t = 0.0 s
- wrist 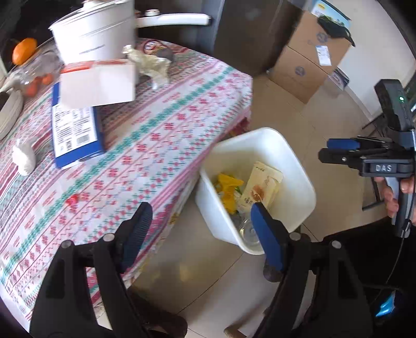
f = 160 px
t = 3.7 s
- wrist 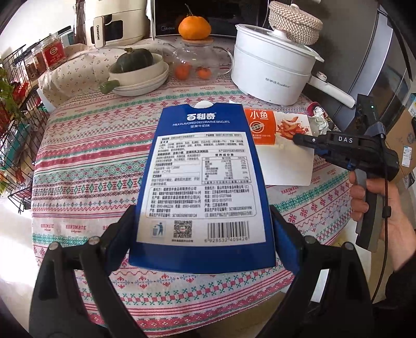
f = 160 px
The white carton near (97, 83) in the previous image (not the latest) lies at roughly 17.1 cm from the camera.
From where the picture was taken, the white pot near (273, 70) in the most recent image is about 28.6 cm away.
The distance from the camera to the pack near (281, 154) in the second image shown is 23.5 cm.
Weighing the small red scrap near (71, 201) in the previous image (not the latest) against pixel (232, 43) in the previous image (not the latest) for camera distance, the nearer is the small red scrap near (71, 201) in the previous image (not the latest).
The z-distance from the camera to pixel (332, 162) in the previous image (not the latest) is 14.8 cm.
